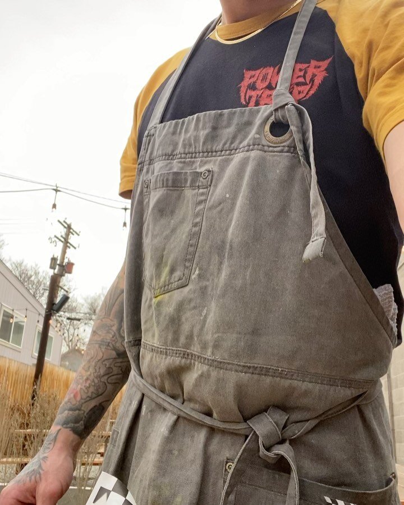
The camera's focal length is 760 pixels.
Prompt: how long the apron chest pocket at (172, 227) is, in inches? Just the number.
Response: 6.4

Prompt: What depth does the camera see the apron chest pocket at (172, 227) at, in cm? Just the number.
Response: 98.5

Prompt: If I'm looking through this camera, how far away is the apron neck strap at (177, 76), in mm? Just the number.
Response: 1088

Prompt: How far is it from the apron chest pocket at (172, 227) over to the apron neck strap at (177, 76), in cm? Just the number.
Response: 24.2

